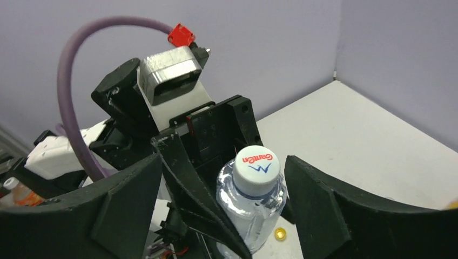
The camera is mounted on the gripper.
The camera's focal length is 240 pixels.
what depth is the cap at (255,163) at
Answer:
15.8 cm
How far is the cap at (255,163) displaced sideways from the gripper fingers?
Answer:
right: 2.2 cm
